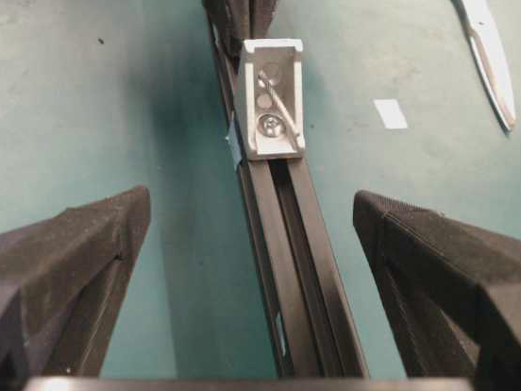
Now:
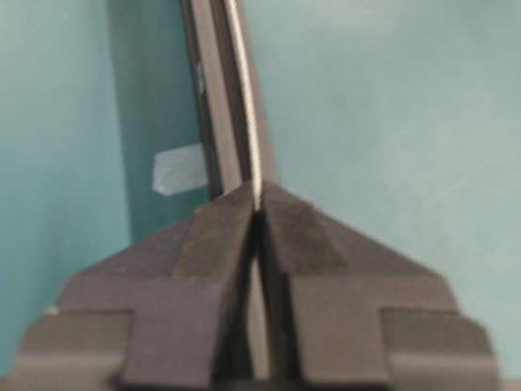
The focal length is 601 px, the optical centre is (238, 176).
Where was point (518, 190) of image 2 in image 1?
out of view
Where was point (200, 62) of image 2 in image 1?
[279, 312]
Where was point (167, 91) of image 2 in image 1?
[237, 335]
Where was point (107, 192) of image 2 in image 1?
out of view
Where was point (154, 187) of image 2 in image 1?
out of view
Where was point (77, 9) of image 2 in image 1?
hidden
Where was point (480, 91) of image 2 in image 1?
out of view
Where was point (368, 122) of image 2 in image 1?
hidden
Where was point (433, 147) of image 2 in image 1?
out of view
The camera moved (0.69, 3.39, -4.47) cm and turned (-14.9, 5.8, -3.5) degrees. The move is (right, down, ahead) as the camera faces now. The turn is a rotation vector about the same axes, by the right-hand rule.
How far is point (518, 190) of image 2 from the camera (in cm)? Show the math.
Match in image 1: out of view, so can't triangulate
Estimated depth ≈ 26.5 cm
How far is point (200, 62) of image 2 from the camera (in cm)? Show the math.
Match in image 1: (279, 312)
Lens distortion: small
Corrected for the turn = (279, 312) rotated by (14.9, -5.8, 3.5) degrees = (214, 154)
Parallax in y = 154 − 62 = 92 px
Pixels from centre = 154 − 176 = -22 px
Depth = (focal length × move down − pixels from centre × move ahead) / parallax = (601 × 3.39 − (-22) × (-4.47)) / 92 = (2037.39 − 98.34) / 92 = 1939.05 / 92 = 21.1 cm
